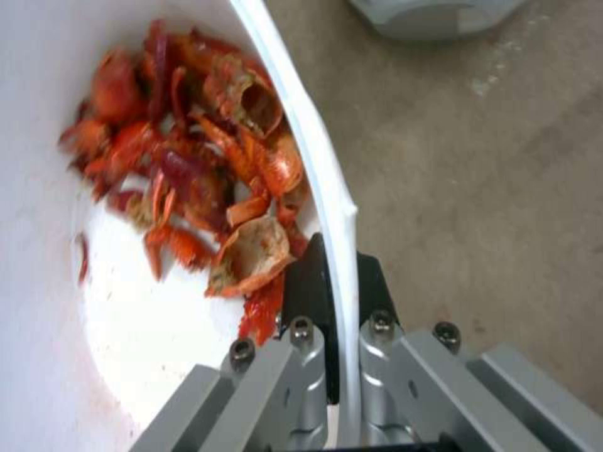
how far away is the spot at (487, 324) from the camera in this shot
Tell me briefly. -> I'd estimate 68.2 centimetres.
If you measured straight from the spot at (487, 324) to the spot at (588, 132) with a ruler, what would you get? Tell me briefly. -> That's roughly 35.1 centimetres.
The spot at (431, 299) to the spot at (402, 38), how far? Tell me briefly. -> Roughly 45.2 centimetres.
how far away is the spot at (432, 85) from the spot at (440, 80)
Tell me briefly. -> Straight line: 1.8 centimetres.
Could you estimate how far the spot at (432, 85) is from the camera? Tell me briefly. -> I'd say 67.6 centimetres.
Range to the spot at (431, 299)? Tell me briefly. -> Somewhere near 71.8 centimetres.
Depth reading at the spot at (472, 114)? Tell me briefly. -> Close to 65.6 centimetres.
